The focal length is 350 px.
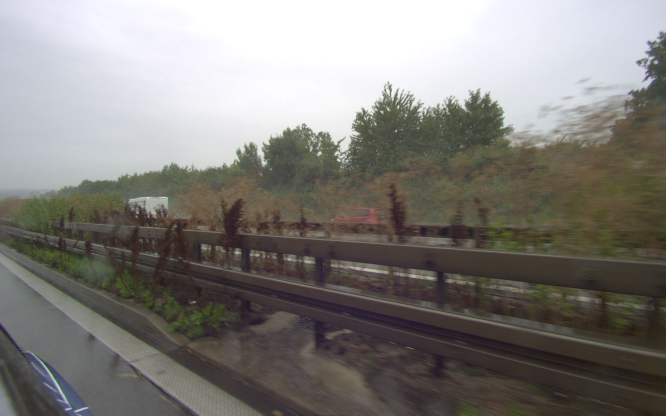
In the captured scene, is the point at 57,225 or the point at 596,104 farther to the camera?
the point at 57,225

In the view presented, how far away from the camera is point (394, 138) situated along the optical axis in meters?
34.5

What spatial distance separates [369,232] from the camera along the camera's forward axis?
16.6 feet

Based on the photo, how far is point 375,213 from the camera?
15.1 feet

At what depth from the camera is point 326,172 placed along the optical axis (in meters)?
38.0

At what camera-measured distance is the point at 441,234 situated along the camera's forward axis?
14.7 ft

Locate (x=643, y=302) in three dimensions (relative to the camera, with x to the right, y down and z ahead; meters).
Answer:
(1.81, 0.53, 1.99)

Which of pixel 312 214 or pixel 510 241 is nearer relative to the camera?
pixel 510 241

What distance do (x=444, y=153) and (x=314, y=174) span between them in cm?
1544

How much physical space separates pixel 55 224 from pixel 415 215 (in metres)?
12.2

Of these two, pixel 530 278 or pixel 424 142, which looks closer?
pixel 530 278

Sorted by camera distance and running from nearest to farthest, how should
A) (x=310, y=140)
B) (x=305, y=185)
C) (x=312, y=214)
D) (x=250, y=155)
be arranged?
1. (x=312, y=214)
2. (x=305, y=185)
3. (x=250, y=155)
4. (x=310, y=140)

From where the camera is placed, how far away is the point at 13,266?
392 inches

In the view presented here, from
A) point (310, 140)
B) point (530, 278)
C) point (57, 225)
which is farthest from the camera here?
point (310, 140)

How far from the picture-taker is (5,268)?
9599 mm

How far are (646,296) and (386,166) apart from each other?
1275 inches

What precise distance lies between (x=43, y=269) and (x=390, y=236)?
29.1 ft

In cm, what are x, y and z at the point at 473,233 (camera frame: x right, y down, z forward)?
(171, 30, 406)

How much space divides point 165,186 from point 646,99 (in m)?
82.0

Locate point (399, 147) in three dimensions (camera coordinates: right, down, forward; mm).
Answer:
(7154, -5791, 34500)

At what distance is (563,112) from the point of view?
290 cm

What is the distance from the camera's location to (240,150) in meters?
53.0

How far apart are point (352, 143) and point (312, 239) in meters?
35.3
